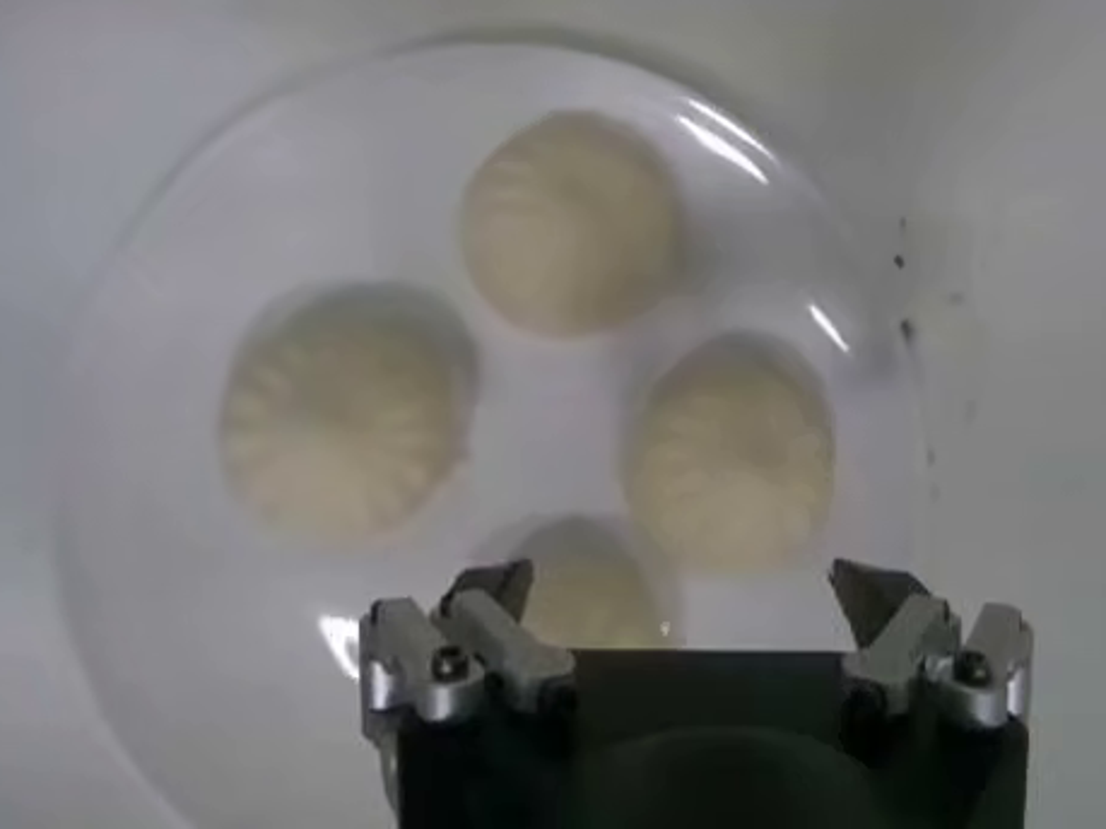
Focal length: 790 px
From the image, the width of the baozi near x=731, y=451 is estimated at 8.2 cm.
